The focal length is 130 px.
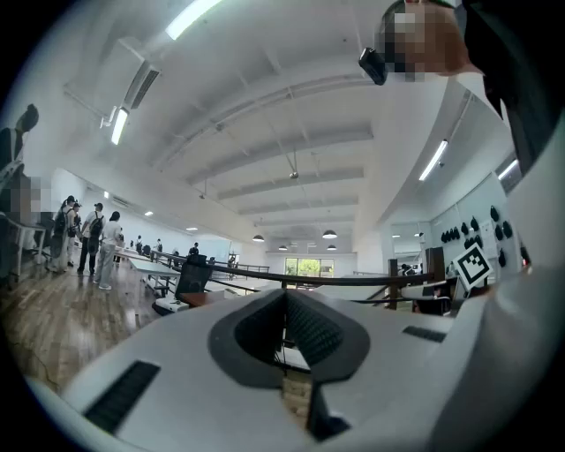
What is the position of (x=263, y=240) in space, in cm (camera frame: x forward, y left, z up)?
(596.7, 87.4, -71.9)

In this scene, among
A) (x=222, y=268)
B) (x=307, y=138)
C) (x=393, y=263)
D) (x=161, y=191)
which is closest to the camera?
(x=222, y=268)

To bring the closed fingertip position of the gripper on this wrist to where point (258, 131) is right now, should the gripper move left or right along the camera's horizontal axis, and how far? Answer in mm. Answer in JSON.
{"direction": "left", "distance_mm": 521}

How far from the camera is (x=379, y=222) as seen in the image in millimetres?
2910

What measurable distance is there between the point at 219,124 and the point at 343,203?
183.50 inches

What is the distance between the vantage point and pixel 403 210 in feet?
7.47

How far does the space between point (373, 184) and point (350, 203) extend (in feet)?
6.21

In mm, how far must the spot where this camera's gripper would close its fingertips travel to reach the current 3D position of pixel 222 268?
1954

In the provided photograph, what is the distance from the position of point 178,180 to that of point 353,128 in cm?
521.9

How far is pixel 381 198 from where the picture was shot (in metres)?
2.41

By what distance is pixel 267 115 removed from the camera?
2042mm

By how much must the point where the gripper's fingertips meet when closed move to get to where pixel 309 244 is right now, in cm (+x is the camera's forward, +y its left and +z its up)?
(626.6, -129.0, -93.6)

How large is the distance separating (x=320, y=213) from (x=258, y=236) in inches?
115.14

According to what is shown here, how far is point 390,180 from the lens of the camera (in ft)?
6.13

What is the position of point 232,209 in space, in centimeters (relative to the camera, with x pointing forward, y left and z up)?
(596.5, 233.6, 70.5)

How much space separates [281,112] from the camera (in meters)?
1.99

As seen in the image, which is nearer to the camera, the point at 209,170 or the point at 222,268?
the point at 222,268

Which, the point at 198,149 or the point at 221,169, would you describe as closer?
the point at 198,149

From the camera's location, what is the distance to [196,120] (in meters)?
1.90

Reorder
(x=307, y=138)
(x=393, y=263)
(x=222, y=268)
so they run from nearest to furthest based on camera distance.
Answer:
(x=222, y=268) → (x=393, y=263) → (x=307, y=138)

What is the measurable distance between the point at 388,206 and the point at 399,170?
775 millimetres

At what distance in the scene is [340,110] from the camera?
72.80 inches

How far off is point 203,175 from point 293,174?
306.0cm

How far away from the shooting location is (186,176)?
12.363ft

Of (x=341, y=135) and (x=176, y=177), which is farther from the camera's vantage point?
(x=176, y=177)

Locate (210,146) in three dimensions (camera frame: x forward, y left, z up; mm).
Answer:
(2729, 1749, 1888)

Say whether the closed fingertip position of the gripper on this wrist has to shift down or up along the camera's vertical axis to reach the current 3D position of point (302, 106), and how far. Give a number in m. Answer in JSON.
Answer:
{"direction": "up", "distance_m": 2.117}
